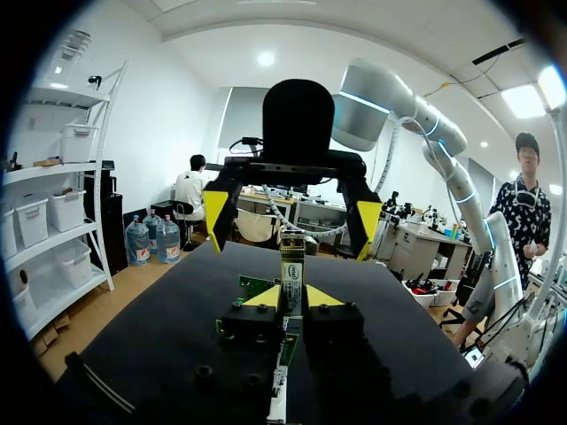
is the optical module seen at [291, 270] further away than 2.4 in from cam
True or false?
true
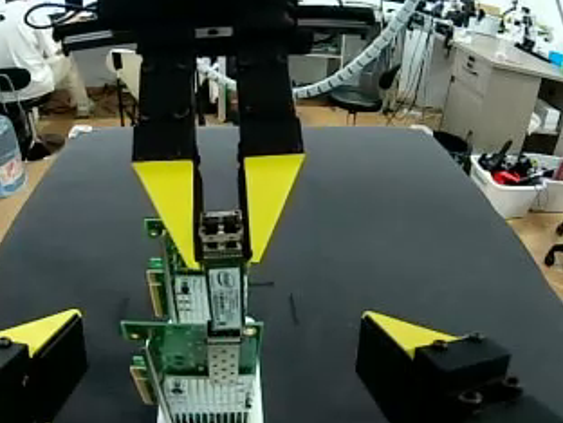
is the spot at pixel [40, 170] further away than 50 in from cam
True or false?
true
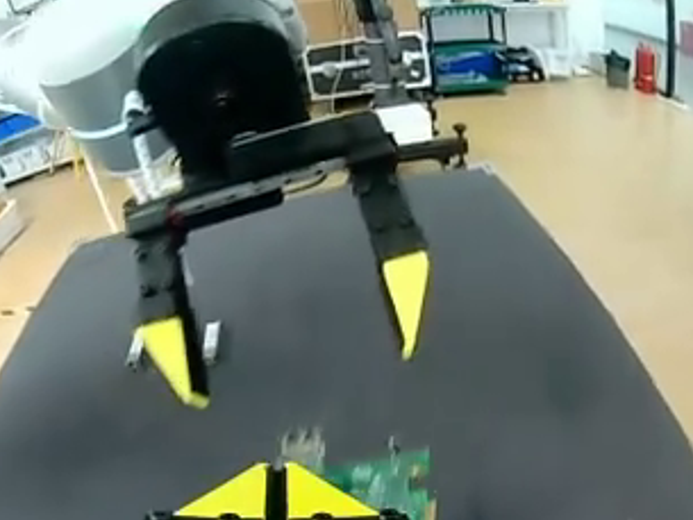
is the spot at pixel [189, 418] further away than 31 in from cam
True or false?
false
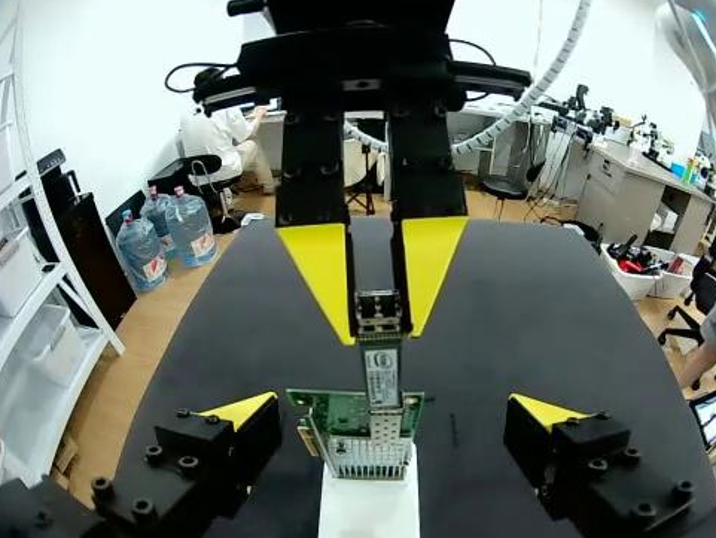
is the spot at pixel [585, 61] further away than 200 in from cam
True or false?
false
